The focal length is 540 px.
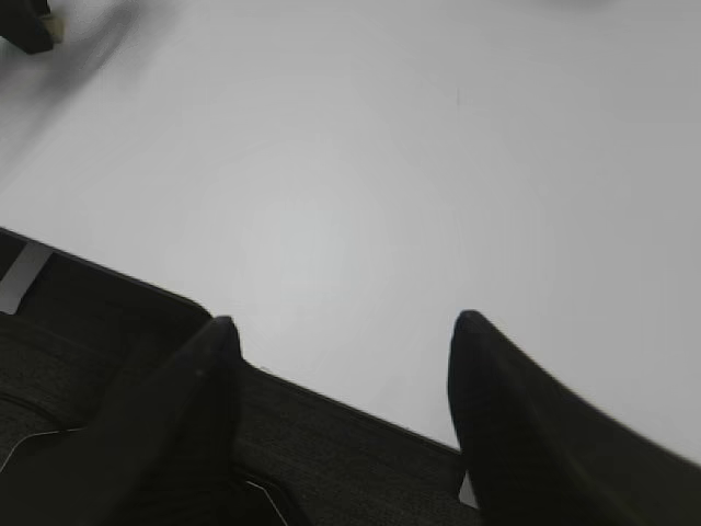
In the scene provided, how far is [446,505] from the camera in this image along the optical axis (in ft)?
2.98

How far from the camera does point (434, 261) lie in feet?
1.11

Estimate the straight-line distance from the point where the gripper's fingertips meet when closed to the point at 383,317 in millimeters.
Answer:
205

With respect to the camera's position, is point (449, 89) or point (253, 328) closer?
point (253, 328)

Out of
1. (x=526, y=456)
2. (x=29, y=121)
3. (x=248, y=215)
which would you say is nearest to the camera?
(x=526, y=456)

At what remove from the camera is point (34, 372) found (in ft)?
3.26

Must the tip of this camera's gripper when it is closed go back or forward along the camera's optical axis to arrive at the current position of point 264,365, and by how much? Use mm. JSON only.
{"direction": "forward", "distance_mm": 192}

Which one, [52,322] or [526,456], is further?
[52,322]

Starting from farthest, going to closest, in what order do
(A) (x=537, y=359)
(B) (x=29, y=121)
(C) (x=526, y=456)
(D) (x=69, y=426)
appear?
(D) (x=69, y=426) > (B) (x=29, y=121) > (A) (x=537, y=359) > (C) (x=526, y=456)

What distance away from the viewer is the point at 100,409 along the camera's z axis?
3.165 feet

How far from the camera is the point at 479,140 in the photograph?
37.8 centimetres

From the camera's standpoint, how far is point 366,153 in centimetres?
37.5

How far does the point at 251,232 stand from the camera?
1.149 ft

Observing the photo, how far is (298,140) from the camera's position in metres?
0.38

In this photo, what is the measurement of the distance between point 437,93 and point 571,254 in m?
0.15

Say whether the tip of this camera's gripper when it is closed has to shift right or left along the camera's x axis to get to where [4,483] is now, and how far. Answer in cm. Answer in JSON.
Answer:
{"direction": "left", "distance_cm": 3.9}

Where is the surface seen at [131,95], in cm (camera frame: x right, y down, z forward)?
(-16.3, -10.9, 40.0)

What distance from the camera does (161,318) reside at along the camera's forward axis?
1.03 m

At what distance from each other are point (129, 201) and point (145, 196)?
0.01m

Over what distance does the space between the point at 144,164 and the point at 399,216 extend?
18.0 centimetres

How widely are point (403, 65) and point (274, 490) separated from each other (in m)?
0.74

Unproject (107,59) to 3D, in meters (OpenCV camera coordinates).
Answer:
(-0.188, -0.140, 0.415)

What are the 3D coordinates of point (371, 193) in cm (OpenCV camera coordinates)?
(1.3, -3.3, 36.1)

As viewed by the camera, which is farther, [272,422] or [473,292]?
[272,422]

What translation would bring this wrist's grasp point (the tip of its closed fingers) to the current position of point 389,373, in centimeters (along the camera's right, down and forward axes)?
(2.2, 5.0, 18.9)

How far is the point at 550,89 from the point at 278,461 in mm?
785

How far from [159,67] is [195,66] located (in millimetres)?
27
